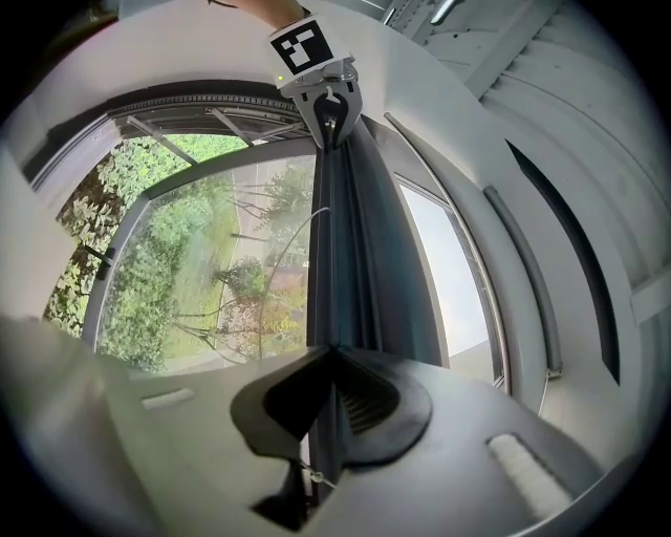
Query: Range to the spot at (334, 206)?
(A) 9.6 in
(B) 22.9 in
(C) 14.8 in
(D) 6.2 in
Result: D
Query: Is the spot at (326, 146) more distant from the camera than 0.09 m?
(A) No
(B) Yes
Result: B
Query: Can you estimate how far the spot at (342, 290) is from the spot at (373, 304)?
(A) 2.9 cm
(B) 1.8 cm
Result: A
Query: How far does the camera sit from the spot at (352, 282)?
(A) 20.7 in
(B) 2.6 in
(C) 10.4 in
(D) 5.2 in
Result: D
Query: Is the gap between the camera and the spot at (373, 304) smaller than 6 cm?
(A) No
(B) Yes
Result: A
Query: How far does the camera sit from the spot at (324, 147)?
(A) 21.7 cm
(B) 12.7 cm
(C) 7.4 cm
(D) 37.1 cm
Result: A
